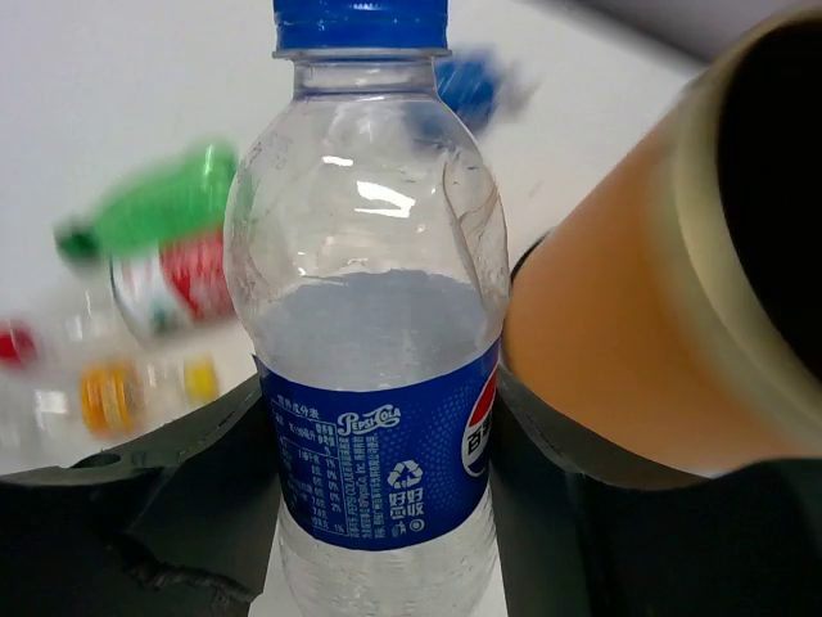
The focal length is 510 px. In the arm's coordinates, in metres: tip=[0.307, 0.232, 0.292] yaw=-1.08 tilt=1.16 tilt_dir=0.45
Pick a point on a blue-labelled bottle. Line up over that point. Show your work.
Blue-labelled bottle: at (373, 321)
Spot straight below the gripper: (390, 372)
Offset right in the image ≈ -0.007 m
Offset up in the image ≈ 0.000 m
Image right, in the arm's axes = (cos(yaw), sin(yaw)) = (cos(-1.08), sin(-1.08)) = (0.471, -0.882)
Image up, in the arm's axes = (-sin(yaw), cos(yaw)) = (0.882, 0.471)
Move = offset right × image right + offset up × image up = -0.007 × (0.471, -0.882) + 0.000 × (0.882, 0.471) = (-0.003, 0.006) m
New position = tip + move = (0.307, 0.232) + (-0.003, 0.006) = (0.304, 0.238) m
Distance to move = √((-0.003)² + 0.006²) = 0.007 m
Lined up before the move (within 0.02 m)? 0.007 < 0.02, so yes
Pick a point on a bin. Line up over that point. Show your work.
Bin: at (604, 334)
Spot straight below the gripper: (390, 372)
Offset right in the image ≈ 0.121 m
Offset up in the image ≈ 0.041 m
Image right, in the arm's axes = (cos(yaw), sin(yaw)) = (cos(-1.08), sin(-1.08)) = (0.471, -0.882)
Image up, in the arm's axes = (-sin(yaw), cos(yaw)) = (0.882, 0.471)
Move = offset right × image right + offset up × image up = 0.121 × (0.471, -0.882) + 0.041 × (0.882, 0.471) = (0.093, -0.087) m
New position = tip + move = (0.307, 0.232) + (0.093, -0.087) = (0.400, 0.145) m
Distance to move = √(0.093² + (-0.087)²) = 0.127 m
Lined up before the move (within 0.02 m)? 0.127 ≥ 0.02, so no
